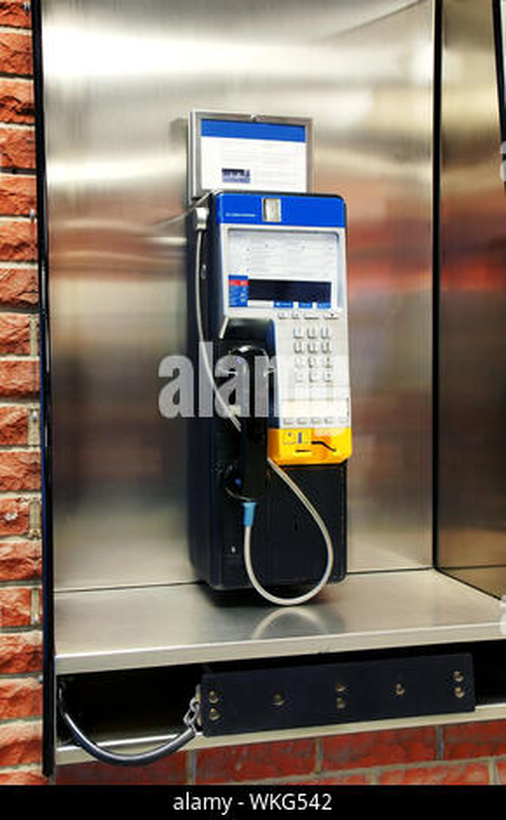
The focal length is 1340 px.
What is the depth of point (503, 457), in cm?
194.6
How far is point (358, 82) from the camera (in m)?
2.100
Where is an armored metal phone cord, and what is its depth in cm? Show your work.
Position in the image: (273, 466)
Opposite edges: (199, 232), (304, 602)
Span in pixels = sqrt((304 - 199)^2 + (602 - 232)^2) = 385 px
Real span: about 51.2 cm
Distance from the camera = focal length * real span / span in pixels = 1340 * 51.2 / 385 = 178.2 cm
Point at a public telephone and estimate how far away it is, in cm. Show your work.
Position in the image: (280, 384)
Opposite edges: (269, 196), (273, 601)
Span in pixels = sqrt((273 - 269)^2 + (601 - 196)^2) = 405 px
Real span: about 54.4 cm
Distance from the camera = focal length * real span / span in pixels = 1340 * 54.4 / 405 = 180.0 cm
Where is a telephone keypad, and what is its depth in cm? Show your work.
Position in the image: (311, 367)
Opposite edges: (309, 426), (313, 311)
Span in pixels = sqrt((313 - 309)^2 + (426 - 311)^2) = 115 px
Real span: about 15.4 cm
Distance from the camera = focal length * real span / span in pixels = 1340 * 15.4 / 115 = 179.4 cm
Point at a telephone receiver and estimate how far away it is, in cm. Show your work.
Position in the image: (252, 428)
Opposite edges: (246, 499), (255, 346)
Span in pixels = sqrt((255 - 246)^2 + (499 - 346)^2) = 153 px
Real span: about 20.2 cm
Distance from the camera = focal length * real span / span in pixels = 1340 * 20.2 / 153 = 176.9 cm
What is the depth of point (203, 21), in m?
2.022
